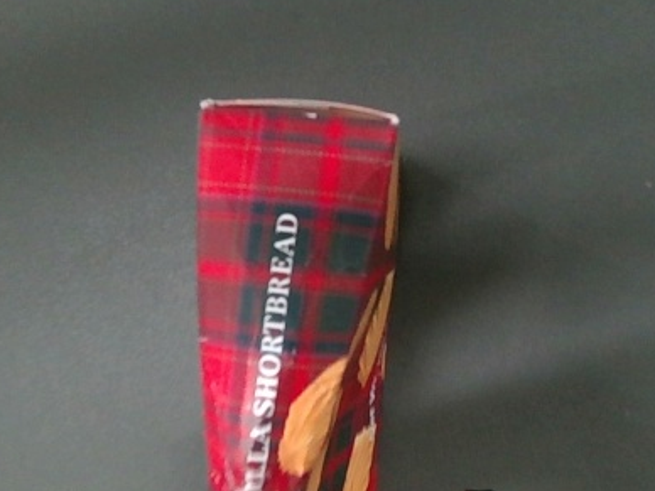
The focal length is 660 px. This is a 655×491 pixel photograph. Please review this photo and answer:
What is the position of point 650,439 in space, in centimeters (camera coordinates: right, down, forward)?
(11.6, 7.0, 23.0)

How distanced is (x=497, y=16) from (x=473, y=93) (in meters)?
0.03

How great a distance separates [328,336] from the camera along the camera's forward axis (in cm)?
13.2

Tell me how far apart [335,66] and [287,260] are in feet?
0.42

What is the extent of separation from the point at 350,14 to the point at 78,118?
10.6 cm

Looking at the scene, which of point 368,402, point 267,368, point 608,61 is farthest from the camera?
point 608,61

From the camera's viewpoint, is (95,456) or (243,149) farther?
(95,456)

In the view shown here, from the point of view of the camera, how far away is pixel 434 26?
0.24 meters

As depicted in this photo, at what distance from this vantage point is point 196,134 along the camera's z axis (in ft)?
0.79

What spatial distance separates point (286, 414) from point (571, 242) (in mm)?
144

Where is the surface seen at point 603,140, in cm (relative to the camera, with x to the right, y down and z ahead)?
(9.6, -3.6, 23.1)

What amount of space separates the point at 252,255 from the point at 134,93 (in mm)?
140

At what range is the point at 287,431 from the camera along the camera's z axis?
0.13 m

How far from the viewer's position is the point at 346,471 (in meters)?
0.16

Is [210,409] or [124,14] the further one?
[124,14]

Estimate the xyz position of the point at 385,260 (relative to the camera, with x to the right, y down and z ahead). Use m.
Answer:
(0.015, 0.004, 0.170)

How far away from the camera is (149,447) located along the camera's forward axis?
24.2cm

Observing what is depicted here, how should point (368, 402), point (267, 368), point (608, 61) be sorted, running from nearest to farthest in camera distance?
point (267, 368) → point (368, 402) → point (608, 61)

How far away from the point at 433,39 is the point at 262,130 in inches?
5.03

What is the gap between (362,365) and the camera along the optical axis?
15.7cm

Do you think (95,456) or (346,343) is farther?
(95,456)

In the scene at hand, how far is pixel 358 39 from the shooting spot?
237 millimetres

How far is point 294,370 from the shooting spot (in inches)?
5.07
